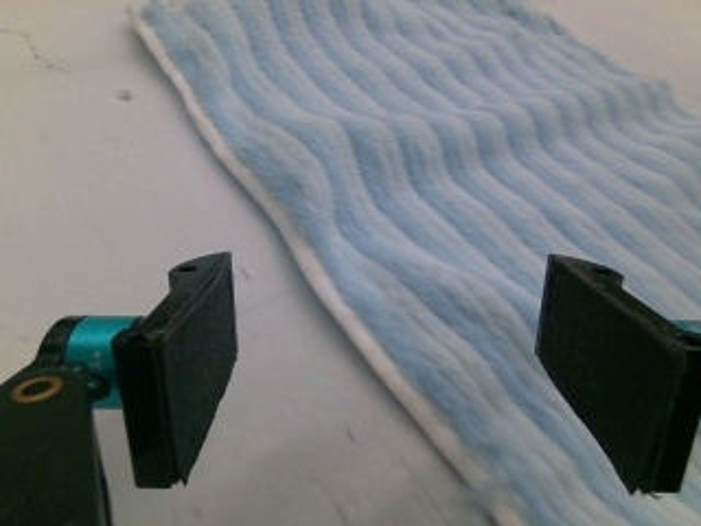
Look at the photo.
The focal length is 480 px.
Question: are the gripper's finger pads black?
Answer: Yes, both finger pads are black.

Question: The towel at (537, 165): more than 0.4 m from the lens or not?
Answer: nope

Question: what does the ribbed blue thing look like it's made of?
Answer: It looks like a soft, fuzzy fabric.

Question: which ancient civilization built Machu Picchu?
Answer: Machu Picchu was built by the Inca in the 15th century.

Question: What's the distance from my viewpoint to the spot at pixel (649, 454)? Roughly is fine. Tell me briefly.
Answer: The camera sees the spot at pixel (649, 454) at a depth of 0.07 m.

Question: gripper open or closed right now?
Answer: Open, jaws apart

